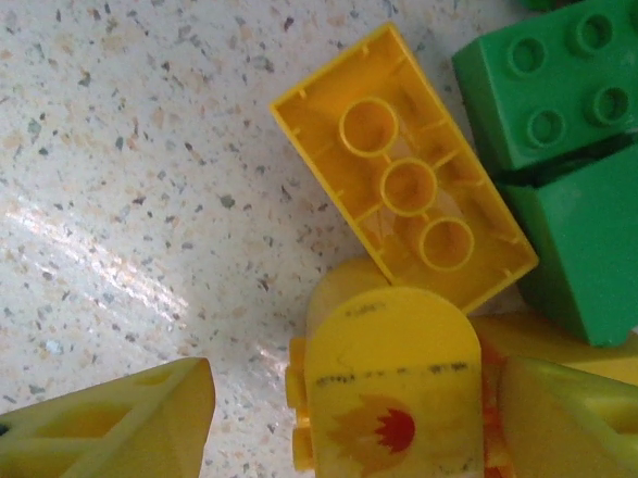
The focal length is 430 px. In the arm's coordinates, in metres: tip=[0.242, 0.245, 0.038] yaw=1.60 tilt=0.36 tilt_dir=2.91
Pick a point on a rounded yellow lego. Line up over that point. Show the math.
Rounded yellow lego: pixel (391, 391)
Spot straight below the gripper: (355, 379)
Error right in the picture ≈ 0.008 m
Error up in the picture ≈ -0.002 m
Picture right, in the arm's axes = (cos(yaw), sin(yaw)) = (cos(1.60), sin(1.60)) = (-0.029, 1.000)
Picture up, in the arm's axes = (-sin(yaw), cos(yaw)) = (-1.000, -0.029)
Move = error right * picture right + error up * picture up = 0.008 * (-0.029, 1.000) + (-0.002) * (-1.000, -0.029) = (0.002, 0.008) m
Target = tip + move = (0.242, 0.245) + (0.002, 0.008) = (0.244, 0.253) m
Length of the move = sqrt(0.002^2 + 0.008^2) = 0.008 m
Lined up already (within 0.02 m)? 0.008 < 0.02, so yes
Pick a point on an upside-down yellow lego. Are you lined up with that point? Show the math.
Upside-down yellow lego: pixel (408, 186)
Spot straight below the gripper: (355, 379)
Error right in the picture ≈ 0.013 m
Error up in the picture ≈ 0.042 m
Picture right, in the arm's axes = (cos(yaw), sin(yaw)) = (cos(1.60), sin(1.60)) = (-0.029, 1.000)
Picture up, in the arm's axes = (-sin(yaw), cos(yaw)) = (-1.000, -0.029)
Move = error right * picture right + error up * picture up = 0.013 * (-0.029, 1.000) + 0.042 * (-1.000, -0.029) = (-0.042, 0.012) m
Target = tip + move = (0.242, 0.245) + (-0.042, 0.012) = (0.200, 0.257) m
Length of the move = sqrt((-0.042)^2 + 0.012^2) = 0.044 m
Lined up (within 0.02 m)? 0.044 >= 0.02, so no
